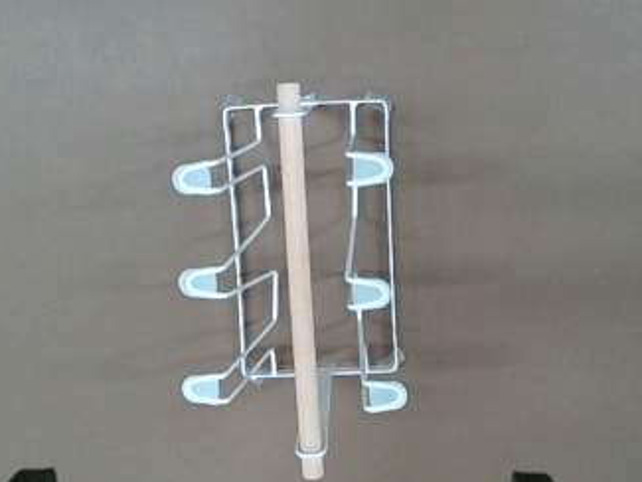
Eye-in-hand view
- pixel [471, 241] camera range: 63.9 cm
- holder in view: yes
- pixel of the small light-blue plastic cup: not in view
